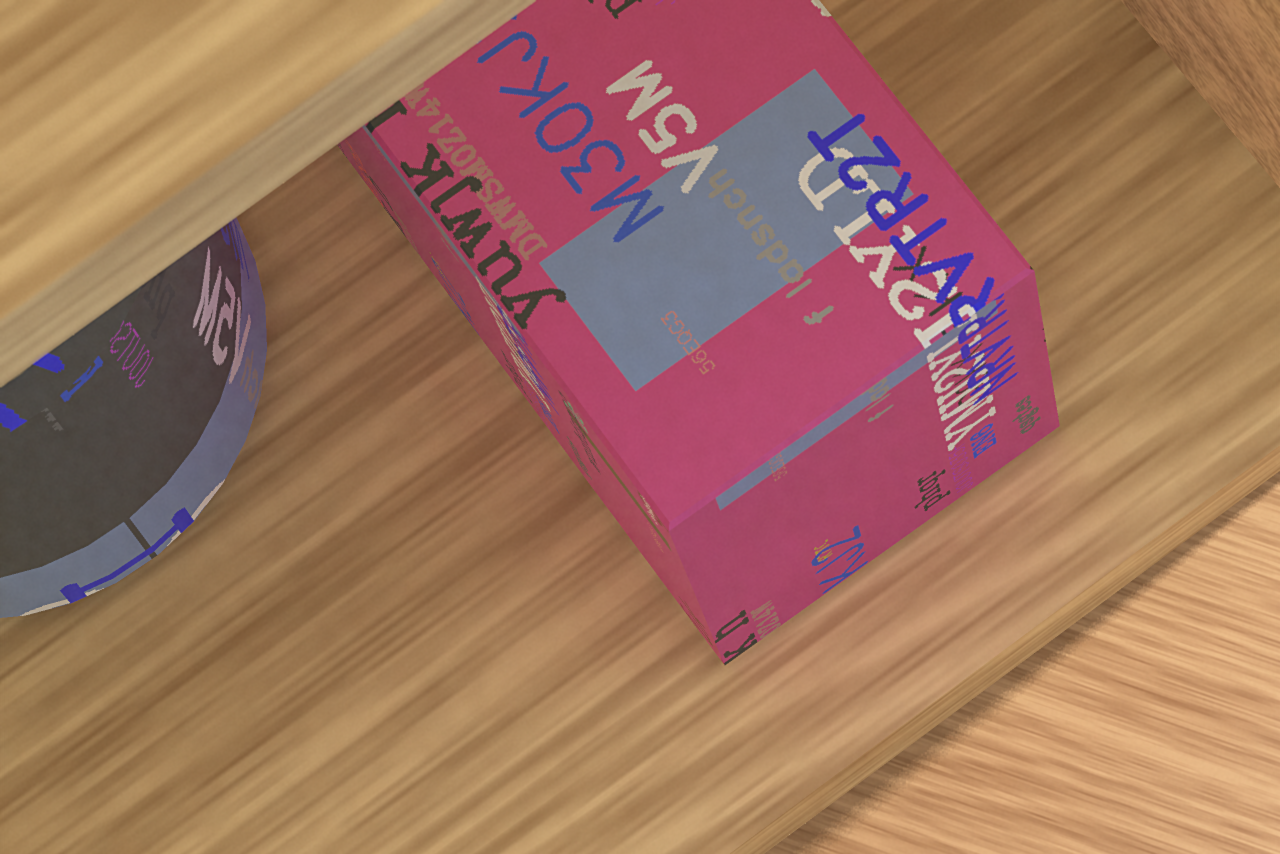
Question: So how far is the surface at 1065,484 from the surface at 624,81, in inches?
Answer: 4.0 in

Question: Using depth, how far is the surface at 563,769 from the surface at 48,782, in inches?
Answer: 3.2 in

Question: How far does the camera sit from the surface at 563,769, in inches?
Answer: 31.5 in

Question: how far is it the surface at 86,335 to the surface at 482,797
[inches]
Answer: 4.2 in

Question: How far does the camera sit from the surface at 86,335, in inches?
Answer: 29.3 in

